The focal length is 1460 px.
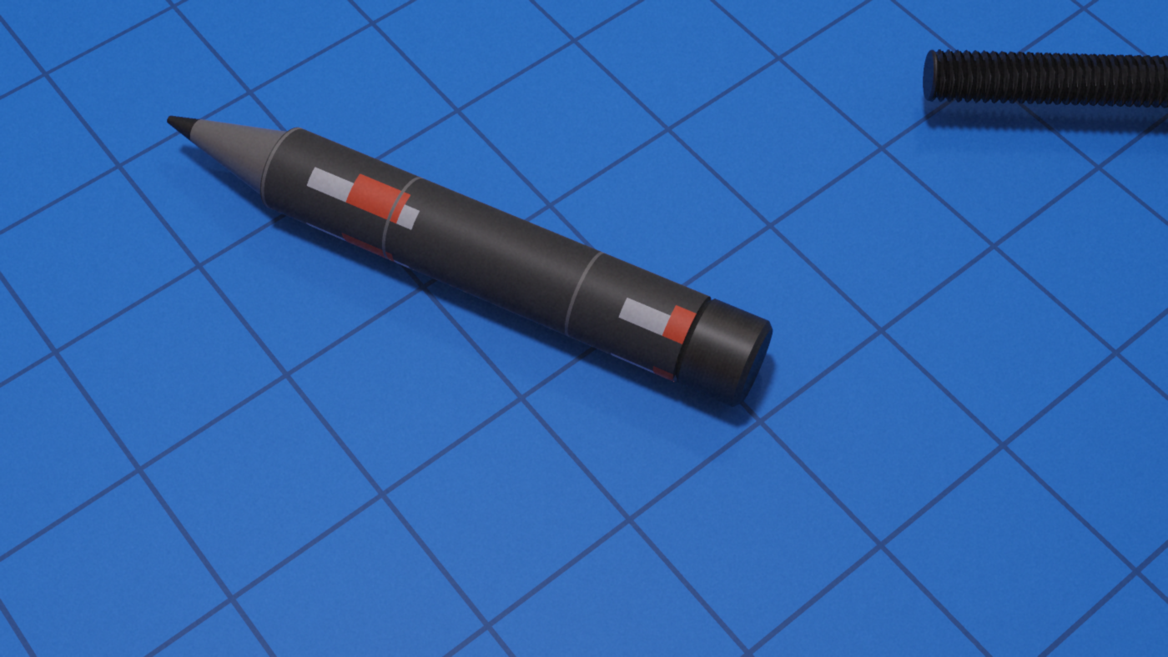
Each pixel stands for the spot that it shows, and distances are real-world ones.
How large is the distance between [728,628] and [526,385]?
0.05 meters

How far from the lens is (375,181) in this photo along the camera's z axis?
254 mm

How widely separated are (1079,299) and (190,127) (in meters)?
0.16

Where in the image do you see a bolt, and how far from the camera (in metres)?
[1046, 78], 0.271 metres

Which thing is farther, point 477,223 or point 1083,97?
point 1083,97

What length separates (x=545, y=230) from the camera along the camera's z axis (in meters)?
0.25

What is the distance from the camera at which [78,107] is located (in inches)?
11.12

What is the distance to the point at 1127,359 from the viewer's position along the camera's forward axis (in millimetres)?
255

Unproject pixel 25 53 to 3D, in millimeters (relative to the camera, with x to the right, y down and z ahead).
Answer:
(-111, -54, 289)

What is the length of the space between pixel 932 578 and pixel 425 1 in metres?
0.15

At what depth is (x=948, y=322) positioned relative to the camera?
0.848ft

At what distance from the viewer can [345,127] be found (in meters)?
0.28

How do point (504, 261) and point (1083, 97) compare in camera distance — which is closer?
point (504, 261)

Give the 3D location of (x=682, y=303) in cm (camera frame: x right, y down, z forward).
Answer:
(1.6, -0.4, 24.2)

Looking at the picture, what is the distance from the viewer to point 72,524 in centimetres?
23.7

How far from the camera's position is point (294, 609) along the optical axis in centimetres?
23.0

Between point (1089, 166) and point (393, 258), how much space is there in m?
0.13

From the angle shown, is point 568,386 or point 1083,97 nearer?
point 568,386
